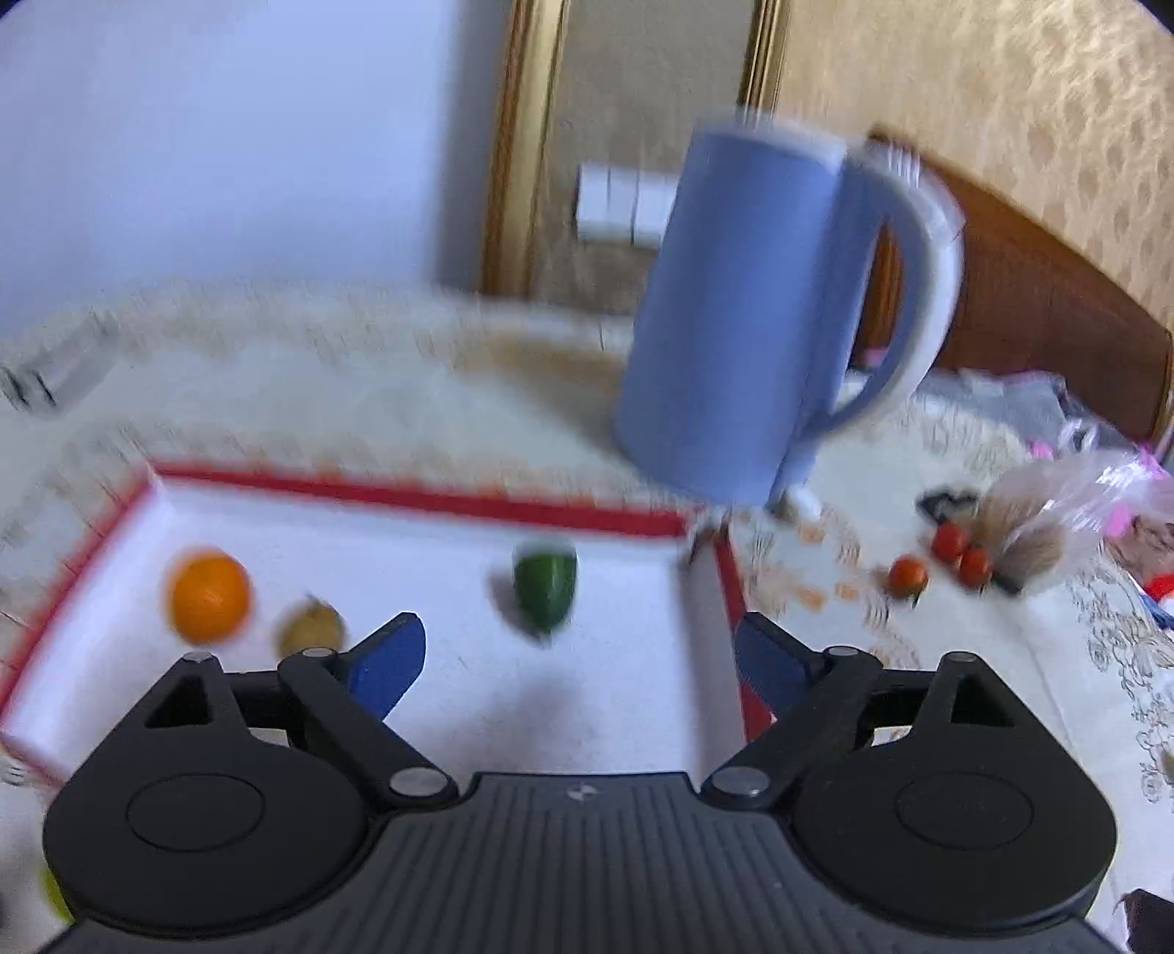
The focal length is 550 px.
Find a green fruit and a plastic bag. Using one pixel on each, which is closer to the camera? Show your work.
Green fruit: at (544, 577), depth ≈ 24.1 cm
Plastic bag: at (1041, 521), depth ≈ 26.6 cm
Comparison: 24.1 < 26.6
Closer to the camera: green fruit
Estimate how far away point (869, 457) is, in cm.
43.5
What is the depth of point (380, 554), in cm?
26.9
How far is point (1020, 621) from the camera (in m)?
0.29
